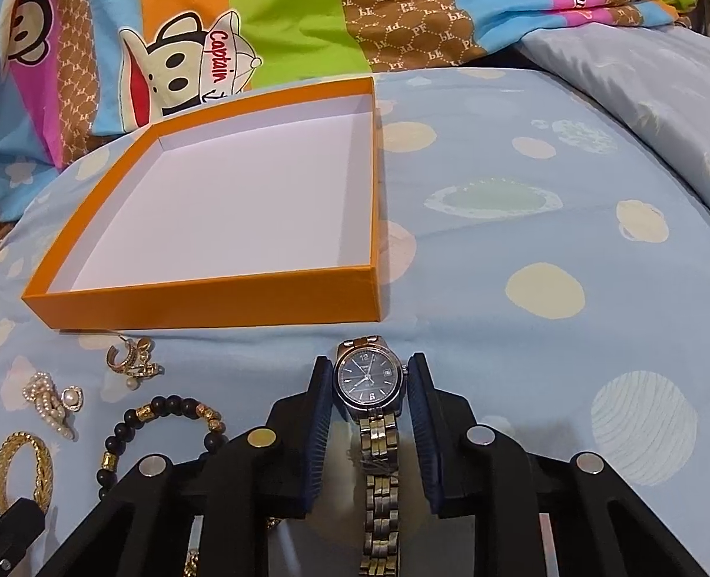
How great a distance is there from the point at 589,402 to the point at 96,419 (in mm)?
209

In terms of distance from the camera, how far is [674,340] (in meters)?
0.110

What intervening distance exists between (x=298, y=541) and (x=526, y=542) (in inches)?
3.15

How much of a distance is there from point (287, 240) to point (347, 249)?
0.110 ft

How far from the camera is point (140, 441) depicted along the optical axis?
0.124 metres

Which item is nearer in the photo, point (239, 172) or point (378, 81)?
point (239, 172)

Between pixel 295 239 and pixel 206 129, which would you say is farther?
pixel 206 129

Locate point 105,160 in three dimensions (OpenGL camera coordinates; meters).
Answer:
(-0.285, 0.142, -0.324)

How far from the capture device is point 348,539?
0.094m

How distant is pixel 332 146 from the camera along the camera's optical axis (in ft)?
0.788

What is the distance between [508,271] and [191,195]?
21.0cm

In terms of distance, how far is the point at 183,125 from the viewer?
28.0 centimetres

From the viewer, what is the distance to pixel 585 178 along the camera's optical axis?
183 millimetres

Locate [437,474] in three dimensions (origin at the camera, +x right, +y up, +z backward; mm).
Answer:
(16, -38, -66)

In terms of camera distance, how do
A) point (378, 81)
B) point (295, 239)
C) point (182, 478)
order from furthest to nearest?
1. point (378, 81)
2. point (295, 239)
3. point (182, 478)

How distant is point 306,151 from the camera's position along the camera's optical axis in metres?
0.242

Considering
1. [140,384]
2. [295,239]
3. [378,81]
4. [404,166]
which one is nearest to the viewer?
[140,384]

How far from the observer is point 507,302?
140mm

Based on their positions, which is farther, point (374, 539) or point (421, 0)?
point (421, 0)

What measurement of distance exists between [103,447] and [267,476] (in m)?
0.116

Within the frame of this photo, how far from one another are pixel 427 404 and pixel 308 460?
1.27 inches

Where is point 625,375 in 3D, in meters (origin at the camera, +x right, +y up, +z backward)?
(0.102, -0.034, -0.108)

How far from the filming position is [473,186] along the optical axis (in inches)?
7.50
